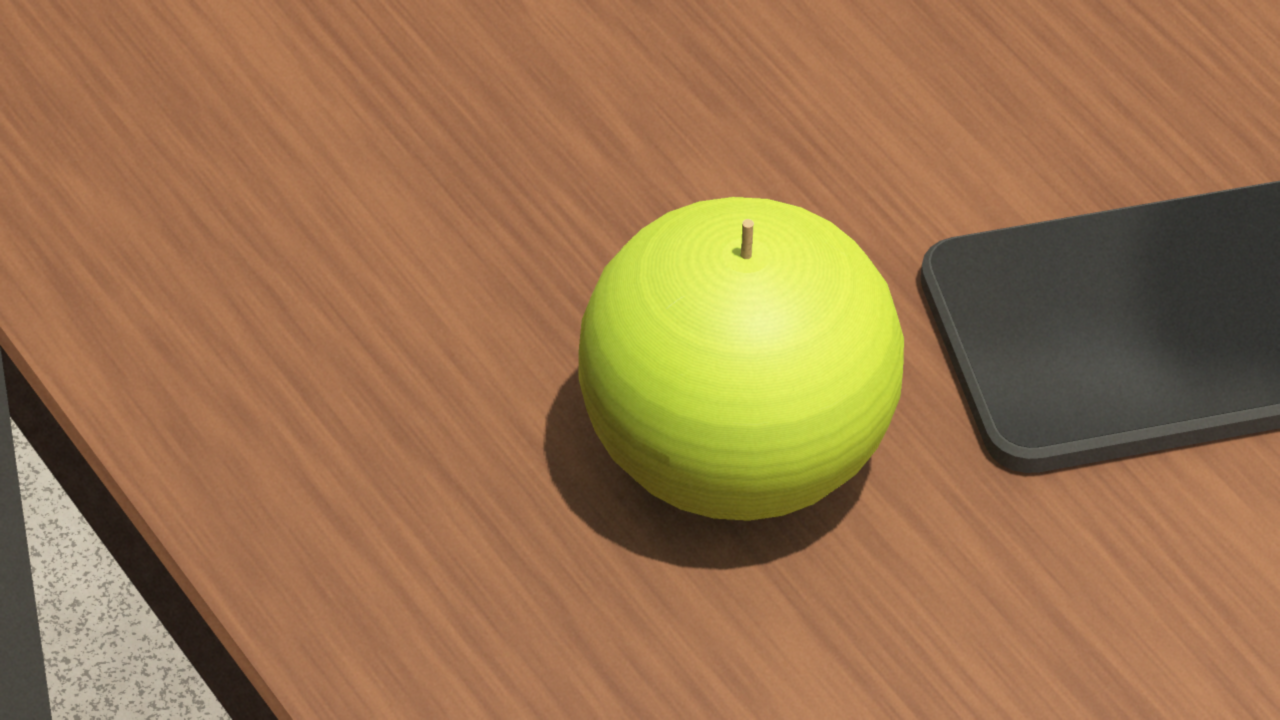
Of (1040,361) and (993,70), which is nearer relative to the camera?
(1040,361)

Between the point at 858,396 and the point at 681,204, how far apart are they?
0.390ft

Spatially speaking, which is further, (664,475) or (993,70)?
(993,70)

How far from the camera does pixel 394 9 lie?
42.60 inches

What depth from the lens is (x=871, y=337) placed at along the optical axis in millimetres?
938

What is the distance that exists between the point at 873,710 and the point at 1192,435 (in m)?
0.11

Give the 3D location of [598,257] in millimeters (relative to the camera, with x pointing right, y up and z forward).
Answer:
(-10, 24, 1026)

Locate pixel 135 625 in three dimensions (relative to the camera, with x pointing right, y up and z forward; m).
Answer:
(-0.202, -0.106, 1.720)

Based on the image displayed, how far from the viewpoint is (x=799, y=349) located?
0.93 m

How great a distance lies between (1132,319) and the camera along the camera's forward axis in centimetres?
100.5

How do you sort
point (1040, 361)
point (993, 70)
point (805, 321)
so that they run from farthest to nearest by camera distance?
point (993, 70) > point (1040, 361) > point (805, 321)

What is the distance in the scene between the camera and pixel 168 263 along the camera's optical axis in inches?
40.26

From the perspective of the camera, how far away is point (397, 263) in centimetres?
102.4

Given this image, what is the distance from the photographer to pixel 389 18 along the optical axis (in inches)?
42.51

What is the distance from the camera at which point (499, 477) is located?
0.98m

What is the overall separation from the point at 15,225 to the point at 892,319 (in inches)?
8.74

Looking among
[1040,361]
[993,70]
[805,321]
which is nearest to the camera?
[805,321]

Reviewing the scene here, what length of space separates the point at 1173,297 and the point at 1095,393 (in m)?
0.04

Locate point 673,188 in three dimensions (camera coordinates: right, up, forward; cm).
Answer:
(0.8, 4.2, 104.2)

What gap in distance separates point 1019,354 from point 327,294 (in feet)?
0.54

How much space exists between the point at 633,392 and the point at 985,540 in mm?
93

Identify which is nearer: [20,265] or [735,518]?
[735,518]

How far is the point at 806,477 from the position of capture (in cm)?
94.0
